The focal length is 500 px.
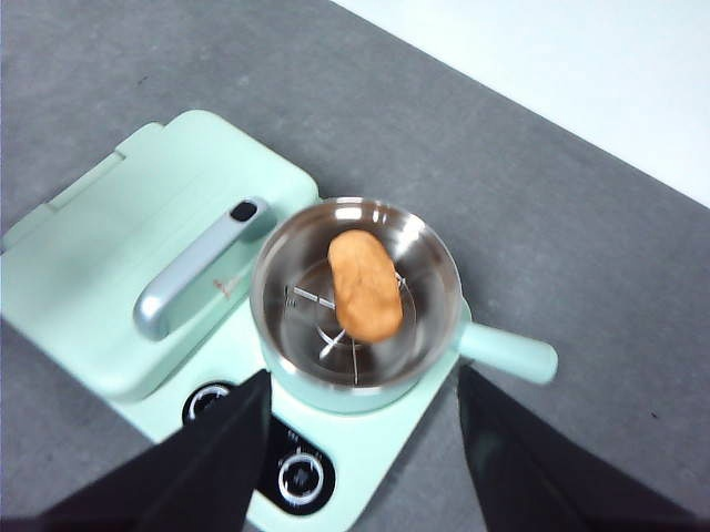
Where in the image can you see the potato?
(364, 285)

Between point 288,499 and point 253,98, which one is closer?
point 288,499

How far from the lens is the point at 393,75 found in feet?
2.206

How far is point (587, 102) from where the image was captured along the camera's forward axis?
24.61 inches

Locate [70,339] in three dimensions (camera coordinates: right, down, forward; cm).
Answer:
(-22.0, 5.7, 37.8)

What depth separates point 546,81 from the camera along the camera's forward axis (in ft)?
2.087

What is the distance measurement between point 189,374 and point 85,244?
0.449ft

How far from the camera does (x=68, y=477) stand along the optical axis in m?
0.413

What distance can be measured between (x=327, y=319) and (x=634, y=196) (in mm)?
439

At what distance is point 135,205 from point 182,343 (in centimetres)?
13.3

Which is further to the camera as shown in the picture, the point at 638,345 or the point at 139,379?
the point at 638,345

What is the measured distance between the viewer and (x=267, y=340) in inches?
13.34

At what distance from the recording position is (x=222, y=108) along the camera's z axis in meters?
0.613

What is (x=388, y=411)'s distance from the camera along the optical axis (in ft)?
1.347

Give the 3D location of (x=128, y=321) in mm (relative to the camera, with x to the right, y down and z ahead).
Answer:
(-181, 44, 387)

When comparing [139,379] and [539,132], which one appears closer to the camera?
[139,379]

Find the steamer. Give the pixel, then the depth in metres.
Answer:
[291,299], 0.406 metres

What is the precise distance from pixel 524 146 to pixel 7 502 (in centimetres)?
64.4

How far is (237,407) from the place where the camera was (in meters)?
0.099
